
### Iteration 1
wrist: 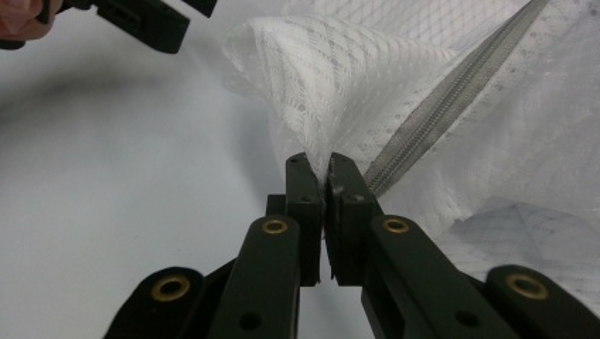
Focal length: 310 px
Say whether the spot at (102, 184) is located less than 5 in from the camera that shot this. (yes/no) No.
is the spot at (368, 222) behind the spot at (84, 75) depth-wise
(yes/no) No.
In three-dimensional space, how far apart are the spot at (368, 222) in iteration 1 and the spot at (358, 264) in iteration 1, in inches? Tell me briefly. About 0.5 in.

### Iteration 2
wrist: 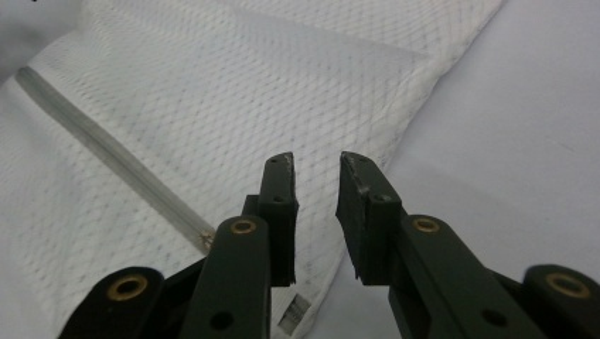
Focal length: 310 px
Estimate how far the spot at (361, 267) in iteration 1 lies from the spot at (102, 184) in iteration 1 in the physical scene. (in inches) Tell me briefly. Around 7.3 in.
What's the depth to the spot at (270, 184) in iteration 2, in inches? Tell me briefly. Approximately 3.3 in.
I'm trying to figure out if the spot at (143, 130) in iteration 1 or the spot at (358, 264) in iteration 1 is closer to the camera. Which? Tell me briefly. The nearer one is the spot at (358, 264) in iteration 1.
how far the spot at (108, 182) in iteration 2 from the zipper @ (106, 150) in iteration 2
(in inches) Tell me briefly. About 0.9 in.
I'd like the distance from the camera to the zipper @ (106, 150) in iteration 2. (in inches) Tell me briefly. It's about 7.3 in away.
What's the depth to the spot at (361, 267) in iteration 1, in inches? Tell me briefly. Estimated at 3.1 in.
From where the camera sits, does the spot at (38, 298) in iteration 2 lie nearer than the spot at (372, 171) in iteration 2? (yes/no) No.
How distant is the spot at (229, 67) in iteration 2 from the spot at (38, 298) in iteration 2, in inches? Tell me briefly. Around 6.5 in.
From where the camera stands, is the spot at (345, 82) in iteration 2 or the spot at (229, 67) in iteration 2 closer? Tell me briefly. Pretty sure it's the spot at (345, 82) in iteration 2.
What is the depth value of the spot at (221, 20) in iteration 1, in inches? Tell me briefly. About 10.5 in from the camera.
